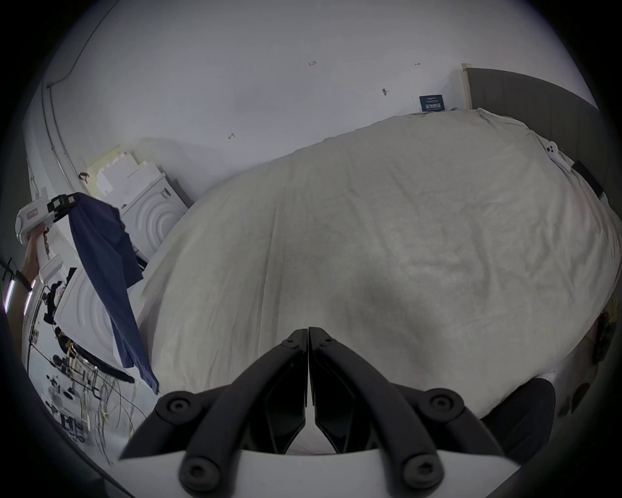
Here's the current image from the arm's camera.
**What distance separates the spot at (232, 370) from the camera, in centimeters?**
Roughly 23.4 cm.

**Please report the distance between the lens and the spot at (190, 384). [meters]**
Estimated at 0.232 m.

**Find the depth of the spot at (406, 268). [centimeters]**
Its depth is about 24.8 cm.

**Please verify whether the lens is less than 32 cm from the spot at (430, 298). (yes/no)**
yes

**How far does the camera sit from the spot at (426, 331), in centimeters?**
Roughly 18.2 cm from the viewpoint.

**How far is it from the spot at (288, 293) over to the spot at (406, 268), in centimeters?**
It's about 19.0 cm.

